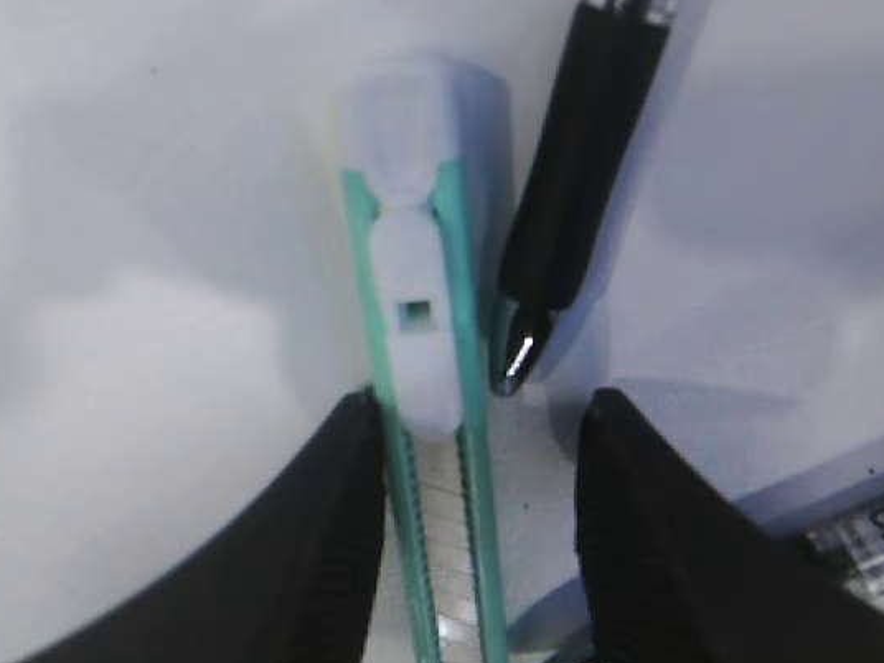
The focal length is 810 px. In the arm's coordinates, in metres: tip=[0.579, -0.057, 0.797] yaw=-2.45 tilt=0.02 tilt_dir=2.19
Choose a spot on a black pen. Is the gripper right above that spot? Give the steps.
Black pen: at (589, 164)
Where the gripper would land: (475, 416)
Offset right in the picture ≈ 0.015 m
Offset up in the picture ≈ 0.040 m
Picture right, in the arm's axes = (cos(yaw), sin(yaw)) = (cos(-2.45), sin(-2.45)) = (-0.770, -0.638)
Picture up, in the arm's axes = (-sin(yaw), cos(yaw)) = (0.638, -0.770)
Move = offset right × picture right + offset up × picture up = 0.015 × (-0.770, -0.638) + 0.040 × (0.638, -0.770) = (0.014, -0.040) m
Target = tip + move = (0.579, -0.057) + (0.014, -0.040) = (0.593, -0.097) m
Distance to move = √(0.014² + (-0.040)²) = 0.042 m
Lined up (within 0.02 m)? 0.042 ≥ 0.02, so no
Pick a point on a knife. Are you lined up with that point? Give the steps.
Knife: at (424, 426)
Where the gripper would land: (475, 416)
Offset right in the picture ≈ -0.007 m
Offset up in the picture ≈ 0.006 m
Picture right, in the arm's axes = (cos(yaw), sin(yaw)) = (cos(-2.45), sin(-2.45)) = (-0.770, -0.638)
Picture up, in the arm's axes = (-sin(yaw), cos(yaw)) = (0.638, -0.770)
Move = offset right × picture right + offset up × picture up = -0.007 × (-0.770, -0.638) + 0.006 × (0.638, -0.770) = (0.009, 0.000) m
Target = tip + move = (0.579, -0.057) + (0.009, 0.000) = (0.588, -0.057) m
Distance to move = √(0.009² + 0.000²) = 0.009 m
Lined up (within 0.02 m)? 0.009 < 0.02, so yes
